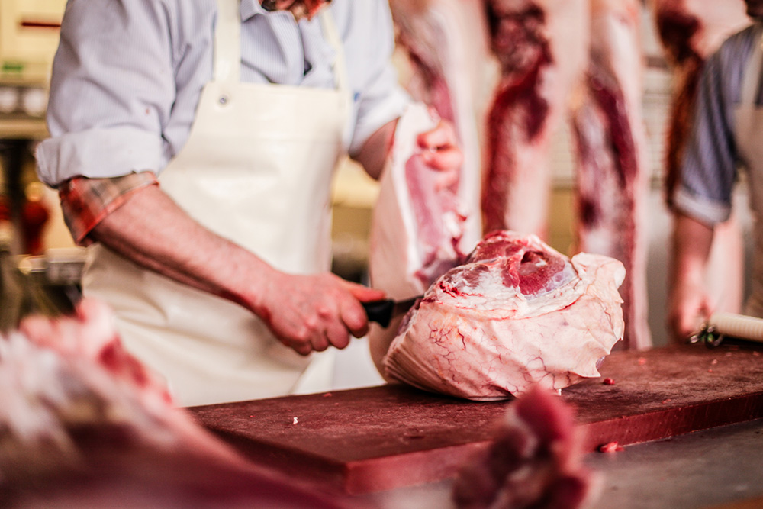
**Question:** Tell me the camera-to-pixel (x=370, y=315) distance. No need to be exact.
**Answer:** Pixel (x=370, y=315) appears at a camera distance of 1.2 meters.

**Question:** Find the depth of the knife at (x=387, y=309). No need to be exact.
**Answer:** Seen from the camera, the knife at (x=387, y=309) lies at a depth of 1.2 meters.

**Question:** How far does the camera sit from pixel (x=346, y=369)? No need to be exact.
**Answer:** Pixel (x=346, y=369) lies at roughly 1.8 meters from the camera.

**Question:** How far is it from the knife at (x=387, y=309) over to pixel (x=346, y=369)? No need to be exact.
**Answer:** As the crow flies, the knife at (x=387, y=309) to pixel (x=346, y=369) is 0.6 meters.

